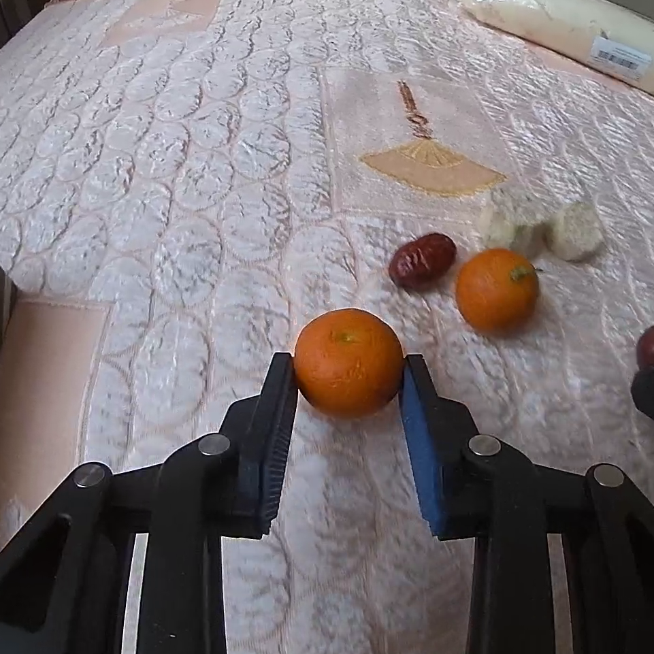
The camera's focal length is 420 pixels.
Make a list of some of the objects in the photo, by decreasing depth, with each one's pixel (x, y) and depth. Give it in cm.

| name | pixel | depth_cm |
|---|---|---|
| red date | [420, 262] | 15.8 |
| orange tomato | [497, 290] | 14.1 |
| orange tomato | [348, 363] | 10.6 |

